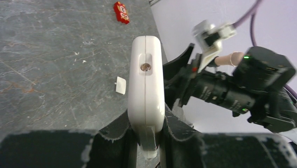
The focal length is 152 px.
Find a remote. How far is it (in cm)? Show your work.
Pixel: (146, 80)
Edge pixels: (128, 96), (164, 96)
Apparent span = 164 − 128 = 36 px
True span ≈ 1.7 cm
Distance = focal length × true span / apparent span = 152 × 1.7 / 36 = 7.2 cm
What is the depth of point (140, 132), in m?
0.076
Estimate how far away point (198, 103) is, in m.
0.797
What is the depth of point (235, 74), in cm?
25.1
